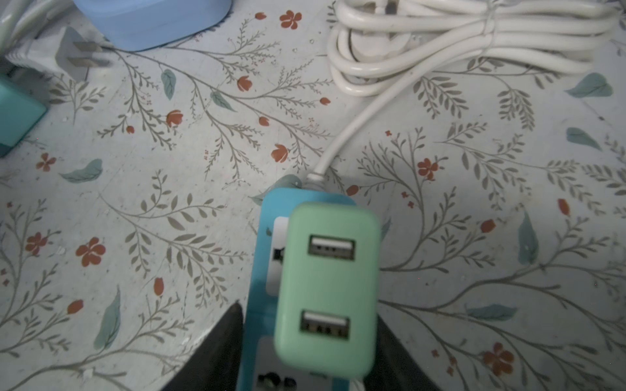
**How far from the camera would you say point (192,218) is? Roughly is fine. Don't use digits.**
one hundred thirty-eight millimetres

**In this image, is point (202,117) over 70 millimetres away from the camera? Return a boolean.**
true

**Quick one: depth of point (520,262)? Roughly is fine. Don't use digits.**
one hundred thirty millimetres

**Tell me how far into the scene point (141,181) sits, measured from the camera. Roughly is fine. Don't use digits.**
one hundred forty-three millimetres

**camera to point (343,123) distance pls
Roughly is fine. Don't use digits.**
one hundred forty-nine millimetres

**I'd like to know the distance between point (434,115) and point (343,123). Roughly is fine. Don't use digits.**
sixty-three millimetres

